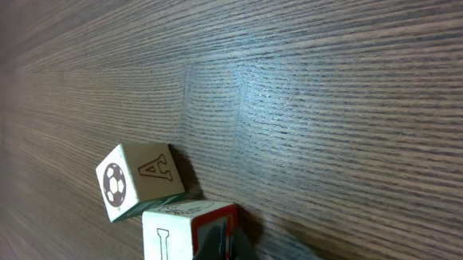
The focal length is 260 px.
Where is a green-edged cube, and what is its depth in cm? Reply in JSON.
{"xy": [138, 179], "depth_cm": 12.1}
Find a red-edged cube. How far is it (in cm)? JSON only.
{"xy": [183, 238], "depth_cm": 9.7}
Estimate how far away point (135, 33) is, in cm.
16.8
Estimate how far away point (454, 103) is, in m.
0.073
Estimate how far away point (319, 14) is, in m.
0.096
